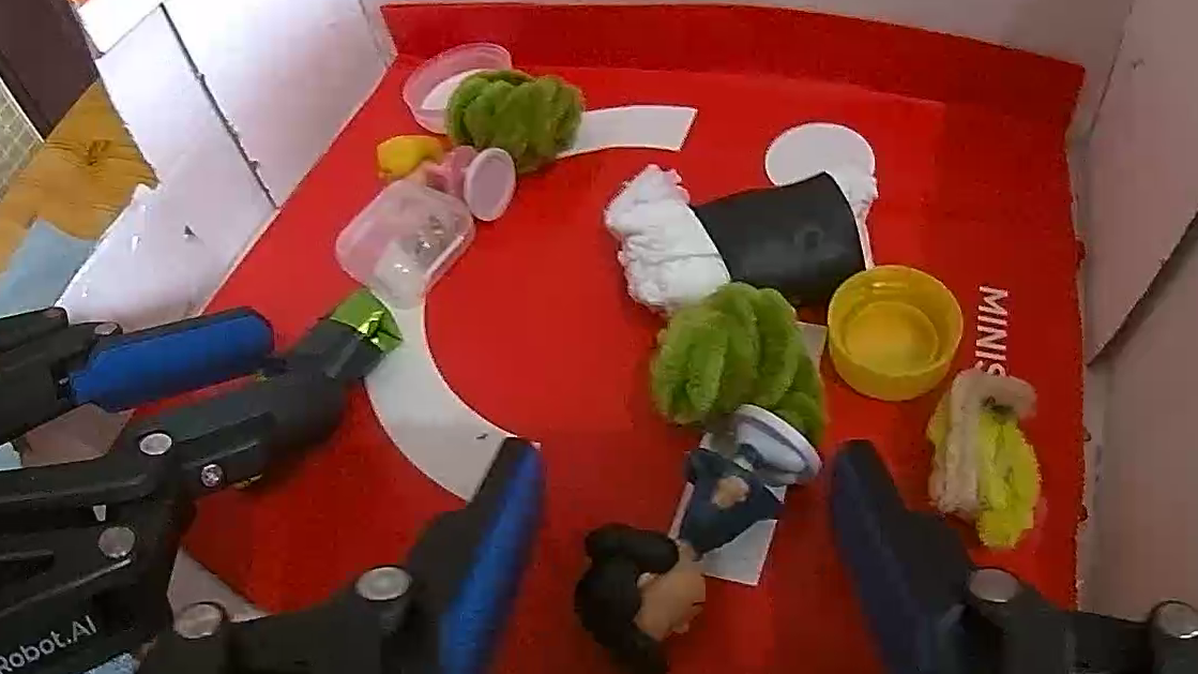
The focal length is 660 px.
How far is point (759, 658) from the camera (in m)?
0.108
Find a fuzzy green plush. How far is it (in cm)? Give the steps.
Position in the image: (732, 349)
Edge pixels: (736, 407), (753, 286)
Size in pixels = sqrt((753 - 736)^2 + (407 - 286)^2) = 122 px
Real size: about 2.5 cm
Depth = focal length * real size / size in pixels = 660 * 2.5 / 122 = 13.5 cm
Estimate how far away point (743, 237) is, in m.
0.151
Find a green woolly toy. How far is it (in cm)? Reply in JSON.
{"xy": [530, 117], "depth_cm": 18.4}
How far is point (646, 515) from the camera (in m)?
0.130
